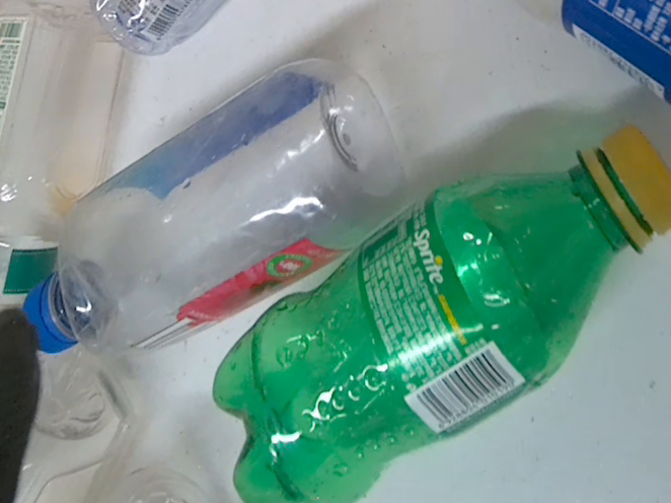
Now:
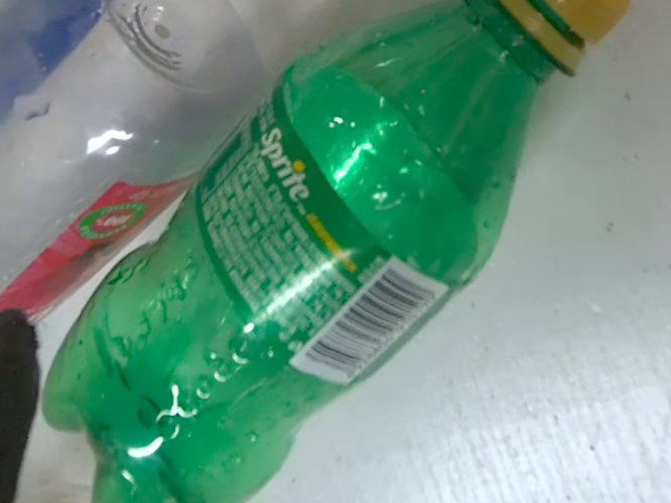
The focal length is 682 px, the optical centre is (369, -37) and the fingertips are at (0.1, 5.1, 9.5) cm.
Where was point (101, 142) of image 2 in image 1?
[302, 205]
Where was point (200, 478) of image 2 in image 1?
[311, 477]
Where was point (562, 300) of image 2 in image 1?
[604, 435]
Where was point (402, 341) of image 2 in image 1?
[484, 414]
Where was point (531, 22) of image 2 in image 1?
[616, 205]
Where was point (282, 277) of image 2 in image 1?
[413, 334]
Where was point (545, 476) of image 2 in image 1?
out of view
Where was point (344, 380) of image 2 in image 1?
[436, 429]
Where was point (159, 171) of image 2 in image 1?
[329, 239]
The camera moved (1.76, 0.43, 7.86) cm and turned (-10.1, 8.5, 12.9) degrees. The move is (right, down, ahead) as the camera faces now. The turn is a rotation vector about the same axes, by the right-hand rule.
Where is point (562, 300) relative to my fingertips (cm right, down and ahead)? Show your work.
Match in image 1: (604, 435)
Lens distortion: small, but non-square pixels can throw off triangulation
Depth ≈ 17.1 cm
Right of the camera ≈ 4.8 cm
Down from the camera ≈ 7.9 cm
Offset = (right, down, depth) - fingertips = (4.8, 7.9, 17.1) - (0.1, 5.1, 9.5) = (4.7, 2.8, 7.6) cm
Is that point where the fingertips would close? no
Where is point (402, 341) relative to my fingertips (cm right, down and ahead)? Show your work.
Match in image 1: (484, 414)
Lens distortion: small, but non-square pixels can throw off triangulation
Depth ≈ 14.8 cm
Right of the camera ≈ 0.7 cm
Down from the camera ≈ 7.7 cm
Offset = (right, down, depth) - fingertips = (0.7, 7.7, 14.8) - (0.1, 5.1, 9.5) = (0.6, 2.6, 5.3) cm
Is that point where the fingertips would close? no
